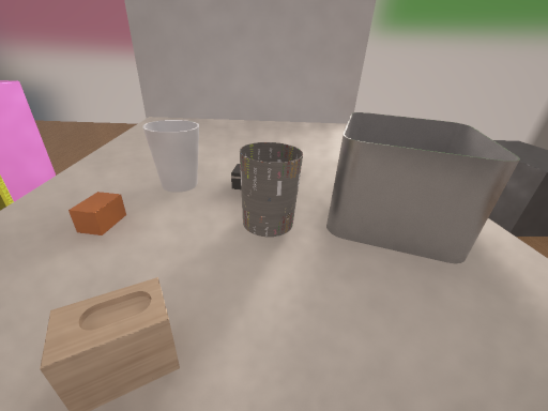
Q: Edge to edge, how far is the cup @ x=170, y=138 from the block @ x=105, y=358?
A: 0.265 metres
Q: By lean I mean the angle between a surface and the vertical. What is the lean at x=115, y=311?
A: 90 deg
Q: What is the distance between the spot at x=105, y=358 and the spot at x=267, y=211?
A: 0.222 metres
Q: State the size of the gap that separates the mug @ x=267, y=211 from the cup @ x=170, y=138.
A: 0.118 metres
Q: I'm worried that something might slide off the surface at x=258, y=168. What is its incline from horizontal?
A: 88 deg
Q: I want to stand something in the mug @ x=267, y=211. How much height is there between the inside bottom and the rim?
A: 0.107 metres
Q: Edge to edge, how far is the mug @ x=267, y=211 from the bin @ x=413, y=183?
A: 0.048 metres
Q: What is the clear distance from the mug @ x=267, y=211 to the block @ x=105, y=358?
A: 0.160 metres
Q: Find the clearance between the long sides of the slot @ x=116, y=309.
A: 0.022 metres
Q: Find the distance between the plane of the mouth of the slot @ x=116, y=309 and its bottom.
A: 0.006 metres
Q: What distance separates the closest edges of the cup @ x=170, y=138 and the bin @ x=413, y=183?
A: 0.238 metres
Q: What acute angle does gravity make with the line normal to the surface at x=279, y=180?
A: 88 deg
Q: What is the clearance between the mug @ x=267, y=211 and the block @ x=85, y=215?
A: 0.175 metres
